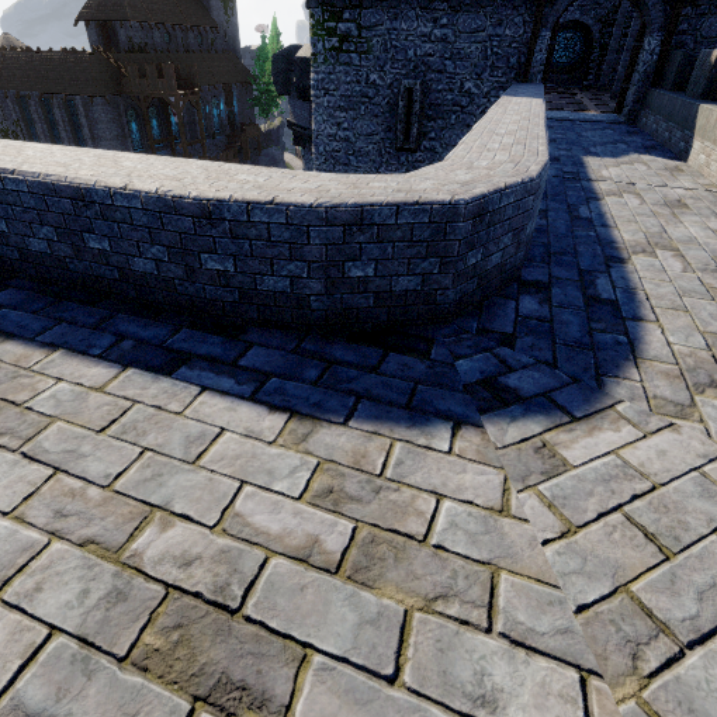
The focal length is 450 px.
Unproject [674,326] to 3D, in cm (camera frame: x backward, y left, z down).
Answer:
(-372, -258, -27)

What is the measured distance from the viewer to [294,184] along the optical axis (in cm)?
326

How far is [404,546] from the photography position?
211 centimetres

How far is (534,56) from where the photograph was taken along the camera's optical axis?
14043 millimetres

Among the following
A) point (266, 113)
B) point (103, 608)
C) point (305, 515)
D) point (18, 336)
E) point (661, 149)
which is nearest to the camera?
point (103, 608)

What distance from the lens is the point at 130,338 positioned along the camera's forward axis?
3.39m

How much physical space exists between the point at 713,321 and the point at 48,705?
481cm

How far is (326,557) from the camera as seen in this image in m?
2.04

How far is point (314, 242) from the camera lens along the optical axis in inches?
121

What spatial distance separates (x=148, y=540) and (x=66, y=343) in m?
1.95

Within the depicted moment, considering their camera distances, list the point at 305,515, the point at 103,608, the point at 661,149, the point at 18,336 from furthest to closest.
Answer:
the point at 661,149 > the point at 18,336 > the point at 305,515 > the point at 103,608

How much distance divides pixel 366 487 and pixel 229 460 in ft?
2.44

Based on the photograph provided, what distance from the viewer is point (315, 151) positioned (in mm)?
18346

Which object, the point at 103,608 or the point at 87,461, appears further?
the point at 87,461

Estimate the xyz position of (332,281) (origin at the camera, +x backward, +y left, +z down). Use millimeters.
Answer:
(-3262, 193, -571)

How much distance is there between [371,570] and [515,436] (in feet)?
3.78

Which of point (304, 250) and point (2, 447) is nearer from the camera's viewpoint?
point (2, 447)

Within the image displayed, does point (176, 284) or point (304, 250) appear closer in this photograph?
point (304, 250)

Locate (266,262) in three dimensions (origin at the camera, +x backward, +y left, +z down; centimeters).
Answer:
(-321, 67, -71)

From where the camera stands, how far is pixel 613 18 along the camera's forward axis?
26.0 m

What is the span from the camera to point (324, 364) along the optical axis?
3164 mm

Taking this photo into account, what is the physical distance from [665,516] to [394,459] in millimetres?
1317

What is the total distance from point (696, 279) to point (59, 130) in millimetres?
53705
